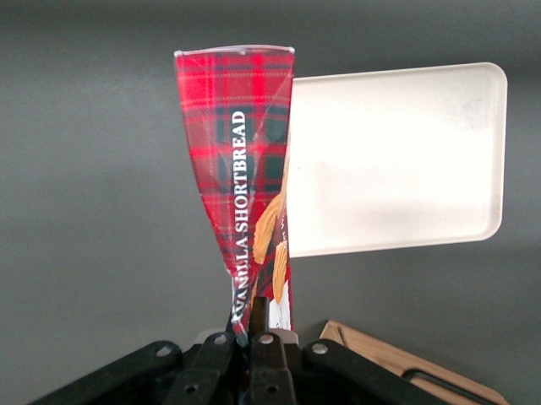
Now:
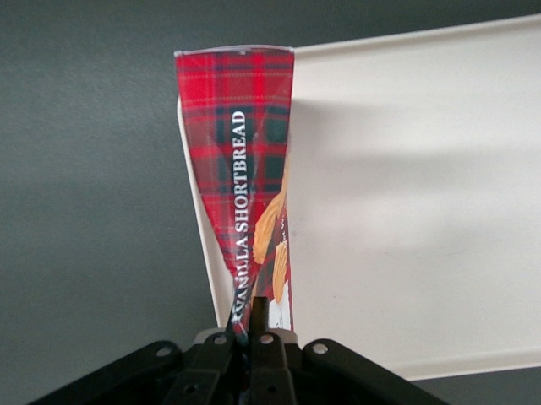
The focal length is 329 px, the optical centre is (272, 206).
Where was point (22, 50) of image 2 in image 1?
[172, 72]
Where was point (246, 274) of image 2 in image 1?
moved
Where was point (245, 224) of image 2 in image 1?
moved
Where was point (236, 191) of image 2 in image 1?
moved
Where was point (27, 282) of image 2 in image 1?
[156, 190]
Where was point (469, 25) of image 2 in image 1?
[382, 70]
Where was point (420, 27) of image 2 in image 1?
[360, 70]
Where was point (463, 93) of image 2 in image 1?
[381, 101]
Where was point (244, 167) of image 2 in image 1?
moved
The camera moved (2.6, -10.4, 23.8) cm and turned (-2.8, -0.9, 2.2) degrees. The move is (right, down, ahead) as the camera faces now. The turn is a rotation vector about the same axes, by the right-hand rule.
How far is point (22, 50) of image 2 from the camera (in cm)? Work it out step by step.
Same point in image 1: (172, 72)
Lens distortion: small
Without the rotation = (172, 72) rotated by (2.8, 0.9, -2.2) degrees = (170, 58)
Parallax in x = 170 - 22 = 148 px
Pixels from centre = 170 - 272 = -102 px
Depth = (focal length * move right - pixels from centre * move ahead) / parallax = (329 * 2.6 - (-102) * 23.8) / 148 = (855.4 - (-2427.6)) / 148 = 3283 / 148 = 22.2 cm
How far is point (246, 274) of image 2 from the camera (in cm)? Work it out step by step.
Same point in image 1: it moved, so can't triangulate
Depth ≈ 12.8 cm
